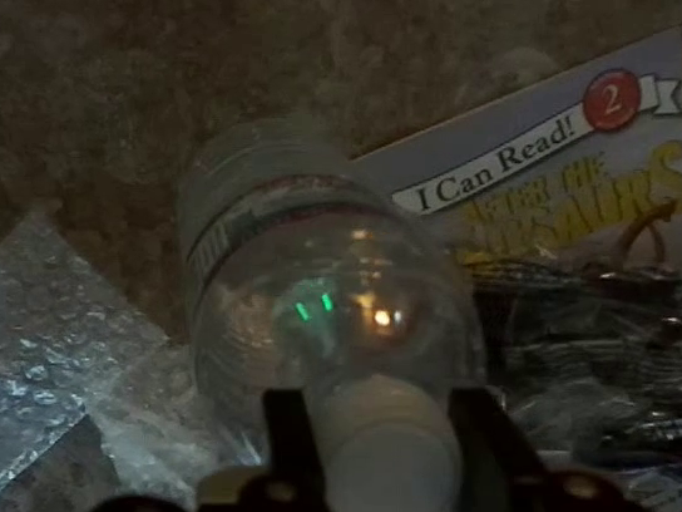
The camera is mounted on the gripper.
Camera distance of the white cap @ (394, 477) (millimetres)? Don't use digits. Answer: One hundred sixty-two millimetres
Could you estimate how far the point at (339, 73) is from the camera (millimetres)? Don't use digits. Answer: Three hundred ninety-four millimetres
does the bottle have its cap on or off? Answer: the cap is on the bottle.
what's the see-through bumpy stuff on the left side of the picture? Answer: it looks like bubble wrap.
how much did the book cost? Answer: can't tell from the photo
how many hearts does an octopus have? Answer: three
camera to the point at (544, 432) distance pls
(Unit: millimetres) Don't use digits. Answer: Four hundred fourteen millimetres
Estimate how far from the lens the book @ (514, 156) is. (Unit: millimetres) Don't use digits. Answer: Four hundred fifteen millimetres
